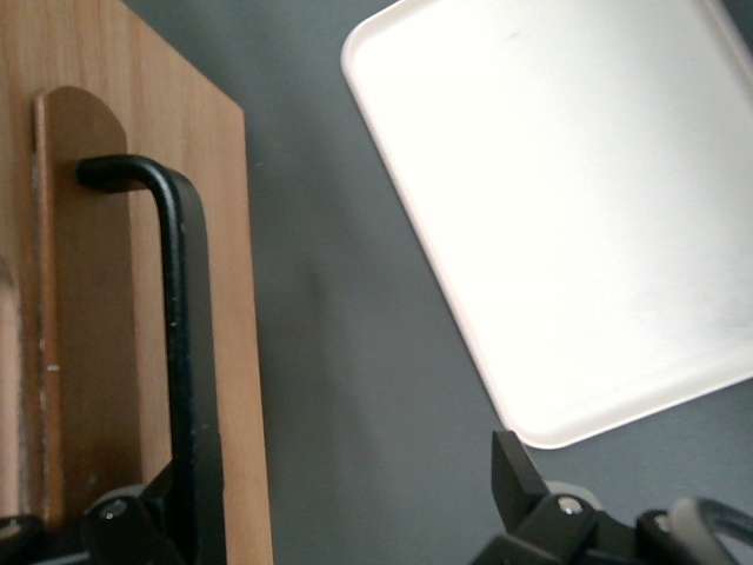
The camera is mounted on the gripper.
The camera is 37.5 cm above the table.
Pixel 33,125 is 26.7 cm above the table.
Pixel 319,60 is 0.0 cm above the table.
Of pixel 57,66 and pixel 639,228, pixel 639,228 is lower.
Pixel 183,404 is 26.9 cm above the table.
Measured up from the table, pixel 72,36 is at 24.9 cm.
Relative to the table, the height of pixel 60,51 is 25.5 cm.
